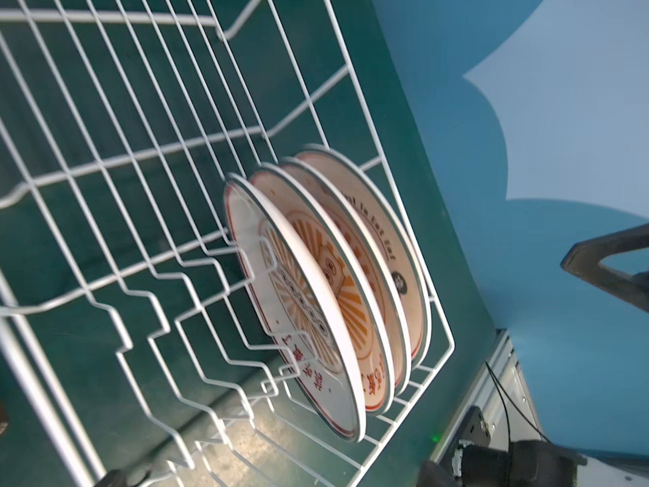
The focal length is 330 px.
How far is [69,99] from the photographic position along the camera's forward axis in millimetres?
230

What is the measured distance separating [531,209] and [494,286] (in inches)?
6.06

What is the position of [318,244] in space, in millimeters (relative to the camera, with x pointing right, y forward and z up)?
(-6, 206, -2)

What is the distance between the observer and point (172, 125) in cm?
29.0

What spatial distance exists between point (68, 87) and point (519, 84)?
600 mm

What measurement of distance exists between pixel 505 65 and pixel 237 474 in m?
0.64

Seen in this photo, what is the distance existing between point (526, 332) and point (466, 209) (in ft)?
0.87

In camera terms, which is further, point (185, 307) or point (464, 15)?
point (464, 15)

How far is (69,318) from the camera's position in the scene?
0.21 m

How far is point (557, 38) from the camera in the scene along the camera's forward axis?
0.54 meters

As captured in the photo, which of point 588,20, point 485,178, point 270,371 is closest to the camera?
point 270,371

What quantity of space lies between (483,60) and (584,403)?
2.060ft

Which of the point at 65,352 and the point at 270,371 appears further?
the point at 270,371

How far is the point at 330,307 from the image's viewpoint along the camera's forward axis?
0.576ft

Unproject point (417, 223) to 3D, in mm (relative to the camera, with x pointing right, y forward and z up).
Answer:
(145, 584, 27)

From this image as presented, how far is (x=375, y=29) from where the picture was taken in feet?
1.94

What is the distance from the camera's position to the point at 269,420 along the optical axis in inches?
12.35

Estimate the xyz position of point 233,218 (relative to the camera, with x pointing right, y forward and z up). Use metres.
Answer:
(-0.079, 0.276, 0.019)

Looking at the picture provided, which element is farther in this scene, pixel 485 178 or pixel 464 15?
pixel 485 178

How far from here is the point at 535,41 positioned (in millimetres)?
554

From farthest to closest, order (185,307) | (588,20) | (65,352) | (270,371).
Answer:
(588,20) → (270,371) → (185,307) → (65,352)

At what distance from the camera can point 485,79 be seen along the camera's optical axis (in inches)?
23.54

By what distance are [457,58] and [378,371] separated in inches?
21.92
